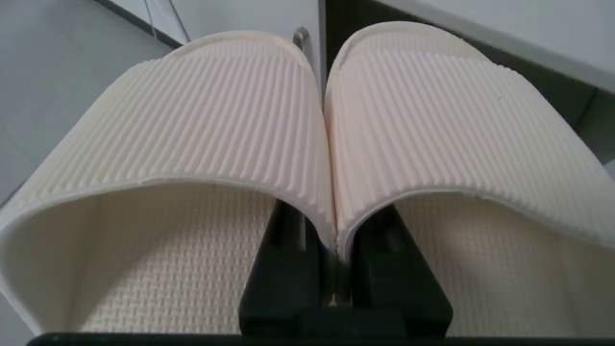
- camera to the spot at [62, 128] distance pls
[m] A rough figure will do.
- 1.2 m
